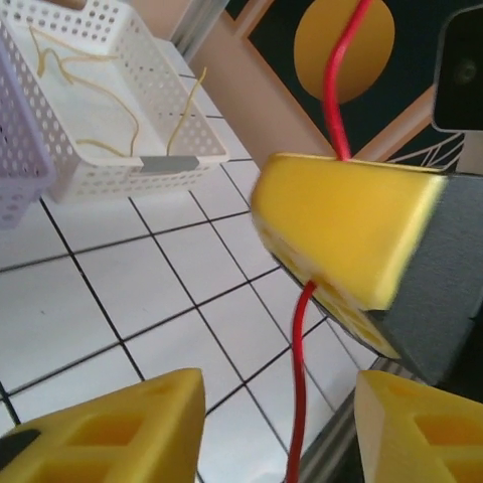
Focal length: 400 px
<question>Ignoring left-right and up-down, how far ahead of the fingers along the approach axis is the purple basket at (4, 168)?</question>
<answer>About 0.293 m</answer>
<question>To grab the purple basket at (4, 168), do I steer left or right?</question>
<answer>Left</answer>
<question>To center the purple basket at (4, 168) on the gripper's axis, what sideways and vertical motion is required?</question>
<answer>Left by 0.256 m, down by 0.029 m</answer>
